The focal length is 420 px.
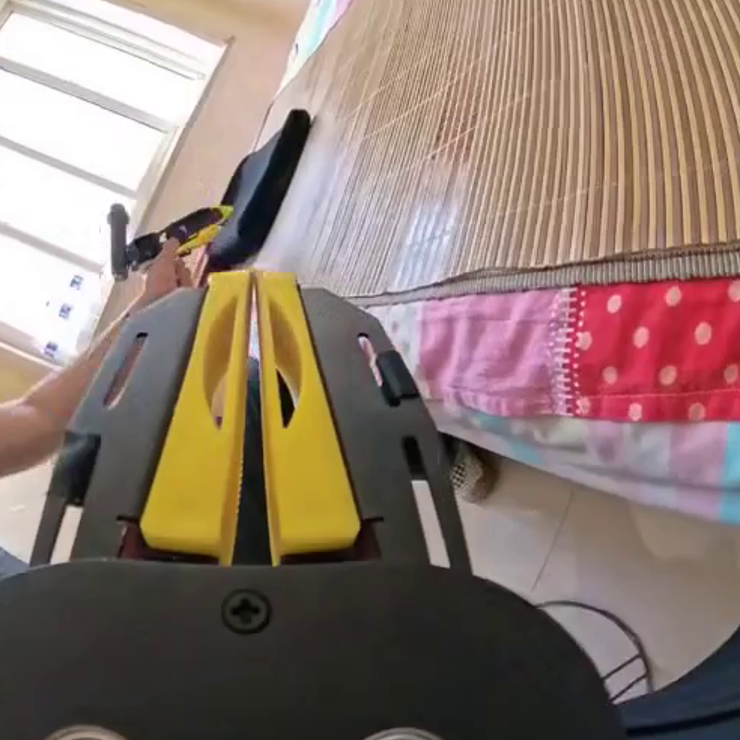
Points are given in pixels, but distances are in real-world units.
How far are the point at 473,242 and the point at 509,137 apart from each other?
0.081 meters

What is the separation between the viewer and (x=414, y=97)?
1.281 ft

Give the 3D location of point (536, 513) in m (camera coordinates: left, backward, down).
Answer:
(-0.321, -0.785, 0.272)

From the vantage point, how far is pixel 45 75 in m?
1.290

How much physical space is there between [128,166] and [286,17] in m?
1.097

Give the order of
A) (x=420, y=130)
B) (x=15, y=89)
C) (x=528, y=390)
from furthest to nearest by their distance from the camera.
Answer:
(x=15, y=89) → (x=420, y=130) → (x=528, y=390)

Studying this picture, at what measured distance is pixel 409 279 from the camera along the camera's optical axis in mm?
320

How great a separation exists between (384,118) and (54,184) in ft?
5.990

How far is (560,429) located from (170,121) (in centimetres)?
212.7

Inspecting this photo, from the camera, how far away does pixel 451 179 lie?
1.003 feet

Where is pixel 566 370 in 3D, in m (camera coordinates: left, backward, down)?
(-0.099, -0.210, 0.003)

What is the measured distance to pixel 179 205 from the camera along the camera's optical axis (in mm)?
1575

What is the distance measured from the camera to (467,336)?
0.267m

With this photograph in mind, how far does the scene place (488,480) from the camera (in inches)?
35.13

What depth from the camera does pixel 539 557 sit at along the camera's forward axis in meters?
0.745

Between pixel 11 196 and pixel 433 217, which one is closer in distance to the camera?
pixel 433 217

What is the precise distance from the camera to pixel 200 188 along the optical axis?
5.228 feet

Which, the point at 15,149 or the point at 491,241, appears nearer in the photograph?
the point at 491,241

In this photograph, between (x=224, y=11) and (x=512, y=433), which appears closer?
(x=512, y=433)

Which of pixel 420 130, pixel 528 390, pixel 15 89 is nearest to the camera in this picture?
pixel 528 390

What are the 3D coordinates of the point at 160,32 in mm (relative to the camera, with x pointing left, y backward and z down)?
(929, -1435, -1627)

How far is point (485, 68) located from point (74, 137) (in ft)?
6.642

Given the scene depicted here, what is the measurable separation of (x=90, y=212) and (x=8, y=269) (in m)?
0.483
